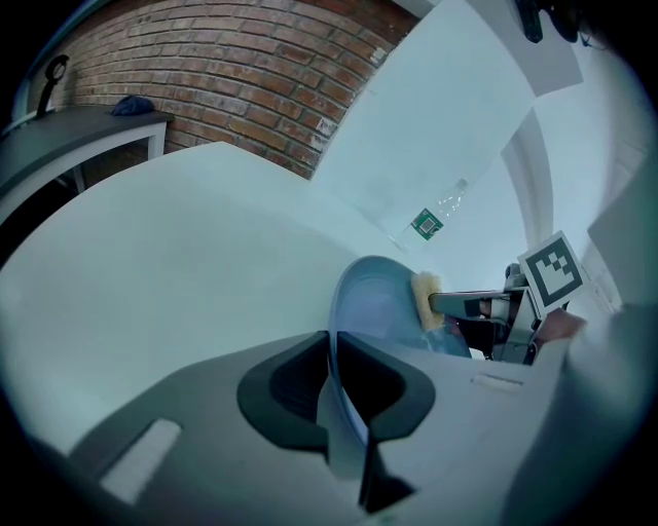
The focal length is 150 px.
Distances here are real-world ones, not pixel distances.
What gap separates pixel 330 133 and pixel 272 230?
0.470 metres

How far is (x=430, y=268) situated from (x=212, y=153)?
63.5 cm

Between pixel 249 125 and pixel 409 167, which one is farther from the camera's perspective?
pixel 249 125

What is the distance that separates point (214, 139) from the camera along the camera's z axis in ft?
1.331

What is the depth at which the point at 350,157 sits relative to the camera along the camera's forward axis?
33.5cm

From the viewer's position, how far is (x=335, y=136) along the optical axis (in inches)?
11.95

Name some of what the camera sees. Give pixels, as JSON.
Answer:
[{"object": "brick wall", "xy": [225, 73]}]

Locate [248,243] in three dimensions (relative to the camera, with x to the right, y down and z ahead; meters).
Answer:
(-0.087, -0.017, 0.151)

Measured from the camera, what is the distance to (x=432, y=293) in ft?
0.673

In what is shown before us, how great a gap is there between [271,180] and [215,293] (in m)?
0.249

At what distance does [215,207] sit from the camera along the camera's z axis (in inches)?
6.09

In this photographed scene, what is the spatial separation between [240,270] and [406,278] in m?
0.210

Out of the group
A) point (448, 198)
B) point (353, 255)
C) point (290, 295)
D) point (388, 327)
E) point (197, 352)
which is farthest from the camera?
point (448, 198)

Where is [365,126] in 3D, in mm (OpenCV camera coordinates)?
(79, -305, 286)

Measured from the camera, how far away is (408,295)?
20.9 centimetres

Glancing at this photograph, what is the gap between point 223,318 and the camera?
0.312 feet

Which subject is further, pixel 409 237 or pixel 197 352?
pixel 409 237

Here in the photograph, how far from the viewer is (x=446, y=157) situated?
31.0 cm
